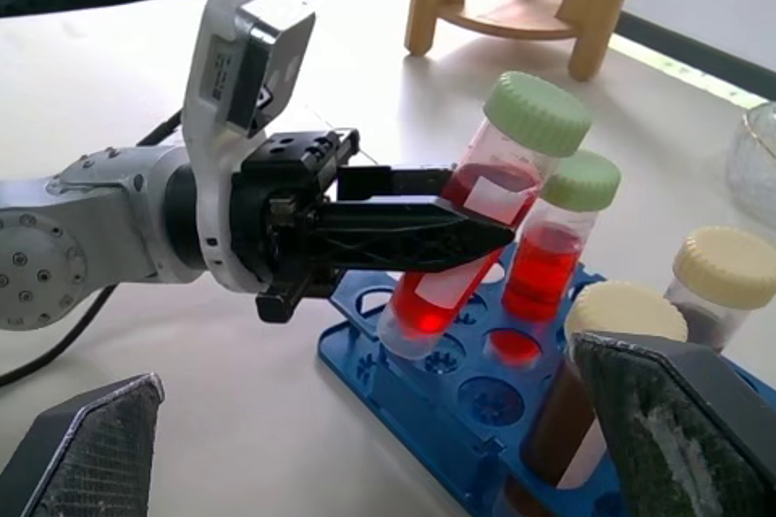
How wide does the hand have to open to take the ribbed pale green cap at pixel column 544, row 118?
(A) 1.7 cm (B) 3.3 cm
B
